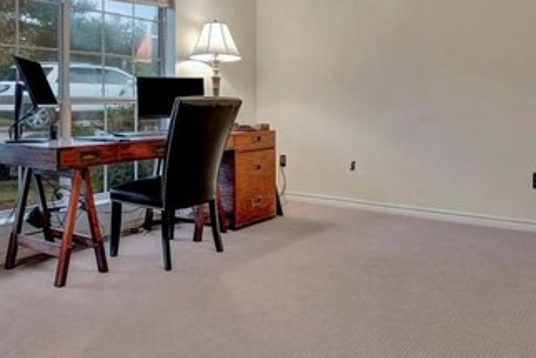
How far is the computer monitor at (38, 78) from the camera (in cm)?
278.6
